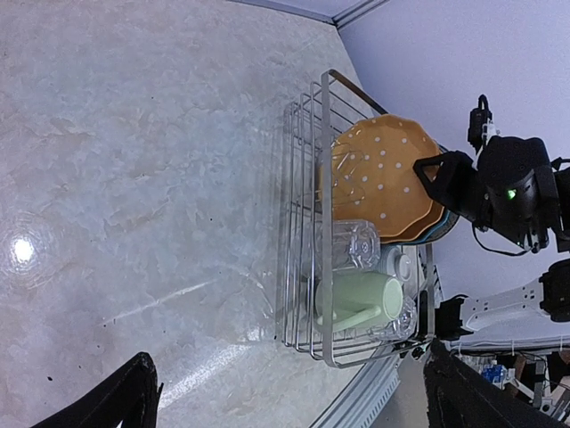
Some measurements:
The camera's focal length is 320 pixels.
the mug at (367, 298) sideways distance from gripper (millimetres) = right by 100
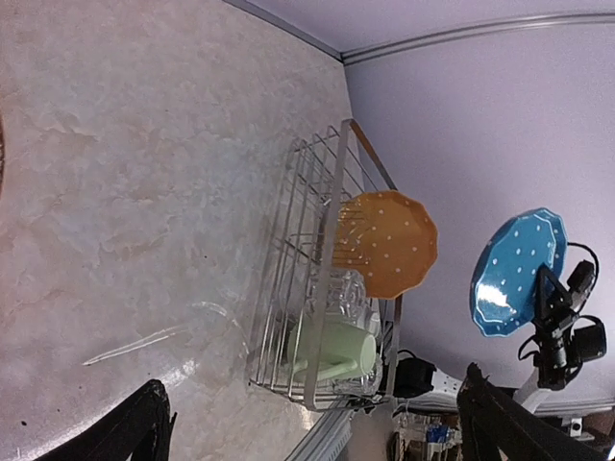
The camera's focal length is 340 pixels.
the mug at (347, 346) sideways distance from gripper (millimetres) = right by 49
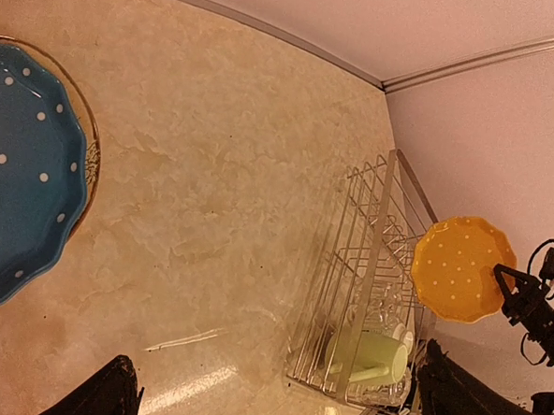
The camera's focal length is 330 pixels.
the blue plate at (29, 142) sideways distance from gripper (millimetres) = left by 185
